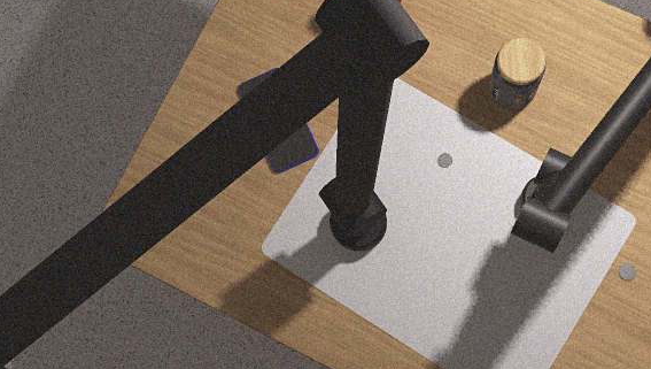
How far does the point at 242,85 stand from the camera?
153.1 centimetres

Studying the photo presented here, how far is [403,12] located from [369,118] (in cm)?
16.6

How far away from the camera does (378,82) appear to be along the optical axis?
79.1 cm

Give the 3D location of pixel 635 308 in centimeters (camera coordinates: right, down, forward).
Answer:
(44.7, 17.9, 141.8)

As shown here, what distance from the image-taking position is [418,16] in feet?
5.05

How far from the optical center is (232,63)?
1549 mm

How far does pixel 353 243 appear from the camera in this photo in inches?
56.55

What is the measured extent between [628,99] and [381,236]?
403 millimetres

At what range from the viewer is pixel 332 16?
0.77 metres

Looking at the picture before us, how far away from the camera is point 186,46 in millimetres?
2437

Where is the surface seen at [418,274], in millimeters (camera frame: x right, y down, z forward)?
(138, 133, 1454)

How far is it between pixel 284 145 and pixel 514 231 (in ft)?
1.44

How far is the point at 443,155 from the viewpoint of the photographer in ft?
4.88

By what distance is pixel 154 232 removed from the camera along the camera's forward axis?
805 millimetres

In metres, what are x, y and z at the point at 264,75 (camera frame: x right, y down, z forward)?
(-0.095, -0.170, 1.532)
